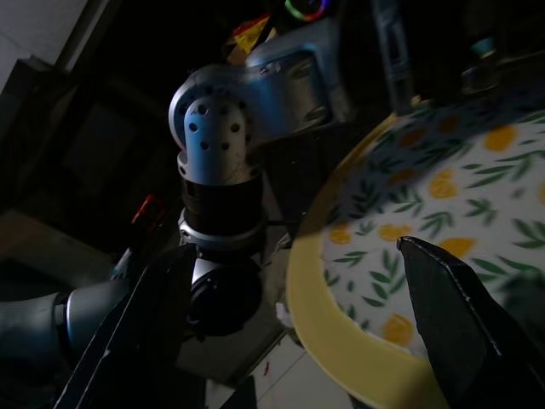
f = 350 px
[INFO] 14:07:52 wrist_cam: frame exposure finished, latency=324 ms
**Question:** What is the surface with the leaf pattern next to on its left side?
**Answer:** It is next to a metallic robot arm with a black section.

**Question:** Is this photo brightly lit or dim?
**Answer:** It is dim, with much of the background lost in deep shadow.

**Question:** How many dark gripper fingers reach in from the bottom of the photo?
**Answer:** Two

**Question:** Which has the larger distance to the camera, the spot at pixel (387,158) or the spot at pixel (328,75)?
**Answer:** The spot at pixel (387,158)

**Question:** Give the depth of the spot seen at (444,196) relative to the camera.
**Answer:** 18 cm

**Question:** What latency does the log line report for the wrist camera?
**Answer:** The log line reports a latency of 324 ms.

